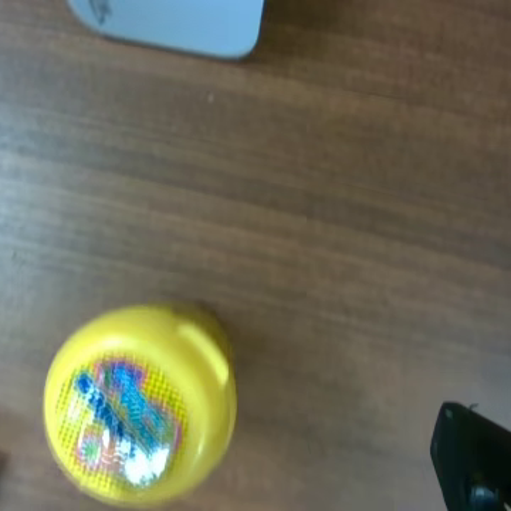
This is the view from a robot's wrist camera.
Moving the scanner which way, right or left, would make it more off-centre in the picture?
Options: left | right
left
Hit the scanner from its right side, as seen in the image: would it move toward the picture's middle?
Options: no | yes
no
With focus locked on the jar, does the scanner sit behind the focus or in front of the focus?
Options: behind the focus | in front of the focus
behind the focus
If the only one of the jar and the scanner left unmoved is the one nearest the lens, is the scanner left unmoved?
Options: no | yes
no
